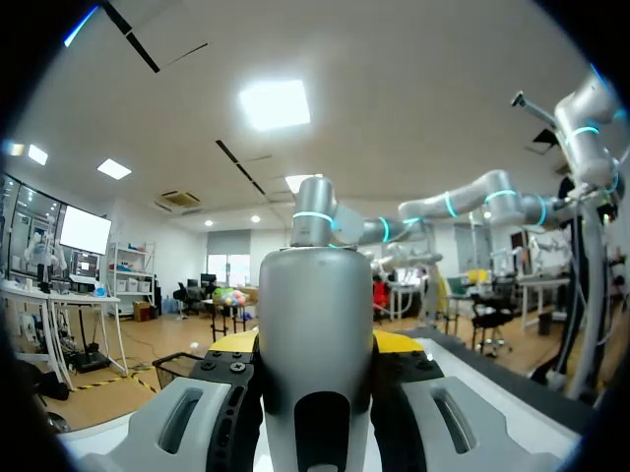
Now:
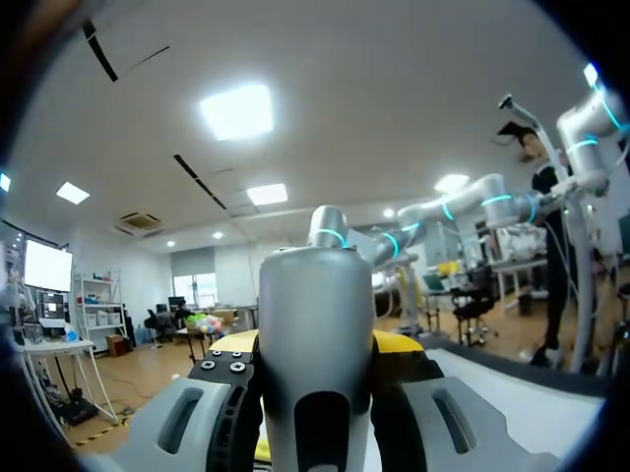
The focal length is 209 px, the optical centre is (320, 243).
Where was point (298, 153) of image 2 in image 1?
[335, 146]
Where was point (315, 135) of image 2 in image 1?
[351, 129]
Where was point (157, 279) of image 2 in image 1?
[192, 255]
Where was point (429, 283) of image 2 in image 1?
[452, 287]
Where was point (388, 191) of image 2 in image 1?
[424, 190]
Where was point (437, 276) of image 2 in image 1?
[463, 282]
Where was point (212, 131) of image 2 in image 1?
[250, 120]
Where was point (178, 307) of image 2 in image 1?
[209, 283]
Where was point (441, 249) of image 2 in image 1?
[472, 256]
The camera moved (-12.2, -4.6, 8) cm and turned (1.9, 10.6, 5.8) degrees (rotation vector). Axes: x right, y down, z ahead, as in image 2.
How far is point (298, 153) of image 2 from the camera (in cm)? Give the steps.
Same point in image 1: (335, 146)
Lens distortion: too large to triangulate
Estimated depth ≈ 242.0 cm
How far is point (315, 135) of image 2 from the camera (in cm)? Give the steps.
Same point in image 1: (351, 129)
Lens distortion: too large to triangulate
Estimated depth ≈ 213.1 cm
